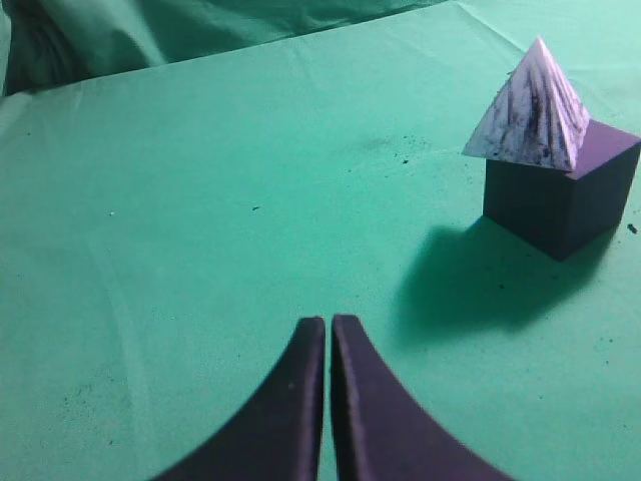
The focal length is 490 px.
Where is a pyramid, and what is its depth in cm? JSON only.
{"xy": [531, 111], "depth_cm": 28.0}
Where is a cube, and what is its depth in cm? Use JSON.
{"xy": [561, 195], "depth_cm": 27.6}
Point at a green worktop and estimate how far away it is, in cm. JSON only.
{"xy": [221, 221], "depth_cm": 39.3}
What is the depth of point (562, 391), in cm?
24.1
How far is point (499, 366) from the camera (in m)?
0.256
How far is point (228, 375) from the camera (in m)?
0.281
